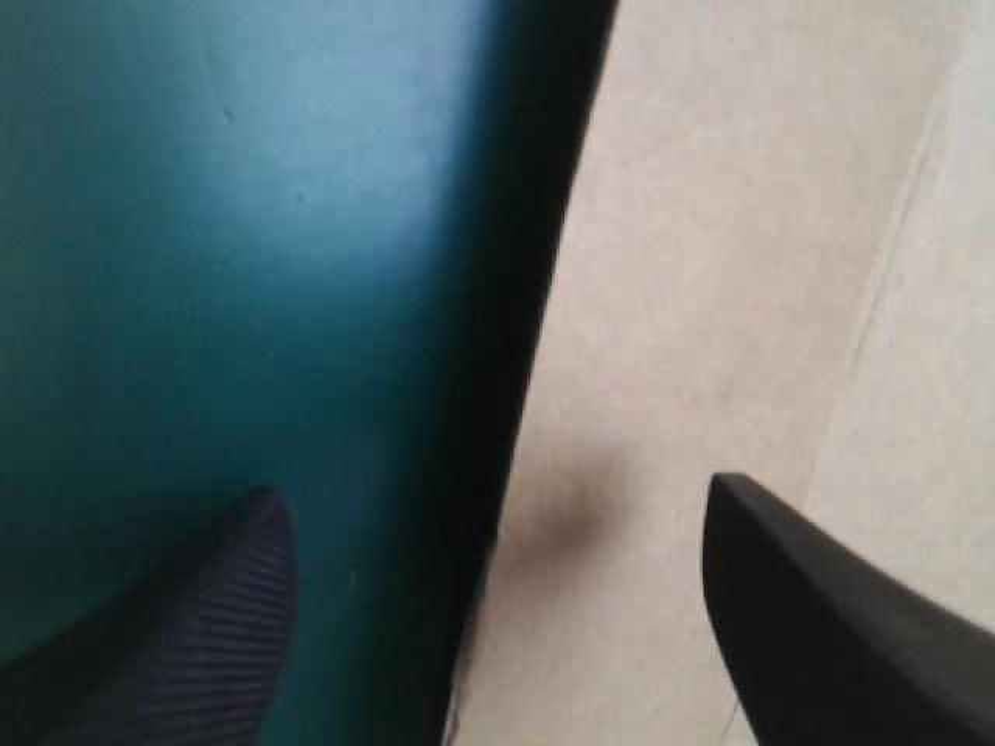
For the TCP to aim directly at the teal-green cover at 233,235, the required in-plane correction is 4.1 cm to the left and 4.4 cm up.
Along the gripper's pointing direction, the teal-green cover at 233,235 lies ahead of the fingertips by 1.7 cm.
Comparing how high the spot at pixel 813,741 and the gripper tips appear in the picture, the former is lower.
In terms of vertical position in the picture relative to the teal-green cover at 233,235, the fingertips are further down.
